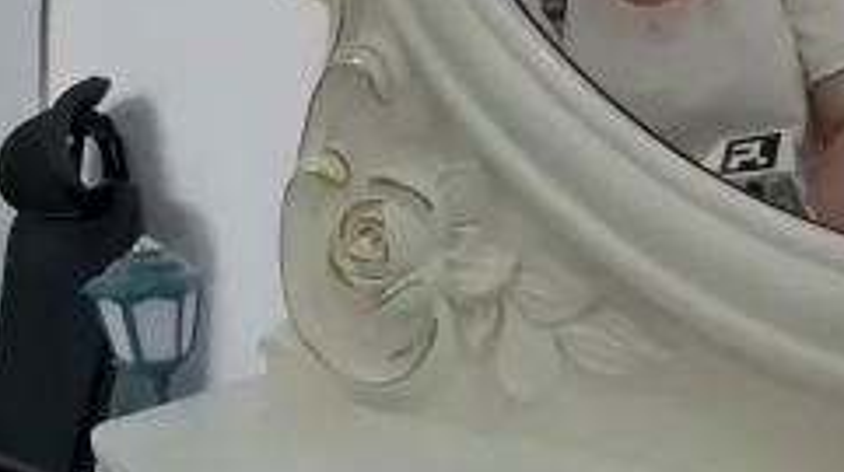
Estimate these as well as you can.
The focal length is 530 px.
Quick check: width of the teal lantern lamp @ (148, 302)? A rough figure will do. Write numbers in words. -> Seven centimetres.
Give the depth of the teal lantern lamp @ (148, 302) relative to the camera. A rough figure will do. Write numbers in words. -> Thirty-two centimetres.
